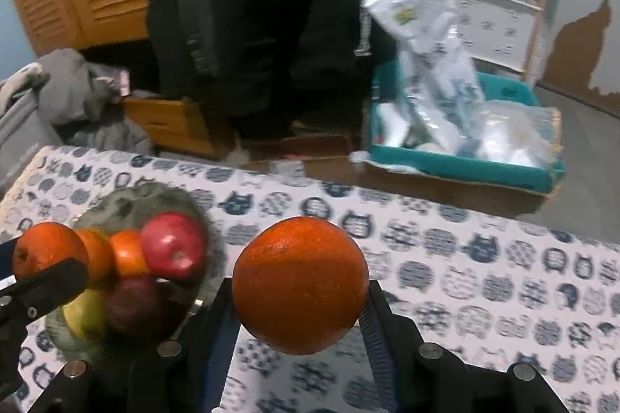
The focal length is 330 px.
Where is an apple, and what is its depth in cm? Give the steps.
Location: (173, 240)
Opposite edges: (173, 211), (173, 281)
Size in the image = 281 - 211 = 70 px
Real size ≈ 6.9 cm
Distance = focal length · real size / size in the image = 330 · 6.9 / 70 = 32.5 cm
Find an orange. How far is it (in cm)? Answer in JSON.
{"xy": [300, 284], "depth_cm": 9.4}
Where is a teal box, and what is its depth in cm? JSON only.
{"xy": [540, 181], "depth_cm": 43.2}
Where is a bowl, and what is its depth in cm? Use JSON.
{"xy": [129, 207], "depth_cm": 42.2}
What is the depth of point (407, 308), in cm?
31.1
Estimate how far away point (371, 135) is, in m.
0.50
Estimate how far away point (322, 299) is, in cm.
9.4
